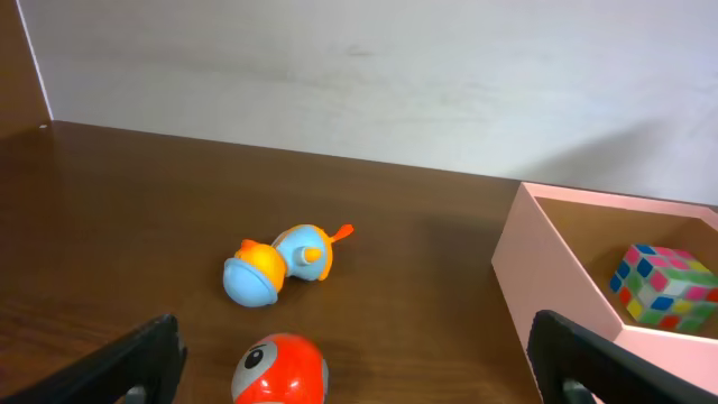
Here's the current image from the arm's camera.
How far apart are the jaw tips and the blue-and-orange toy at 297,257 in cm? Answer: 24.1
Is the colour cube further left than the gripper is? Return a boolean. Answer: False
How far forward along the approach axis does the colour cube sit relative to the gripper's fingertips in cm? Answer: 18.7
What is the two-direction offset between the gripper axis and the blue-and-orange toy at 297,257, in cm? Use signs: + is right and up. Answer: (-5.5, -11.7)
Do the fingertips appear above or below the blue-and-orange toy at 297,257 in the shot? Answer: Below
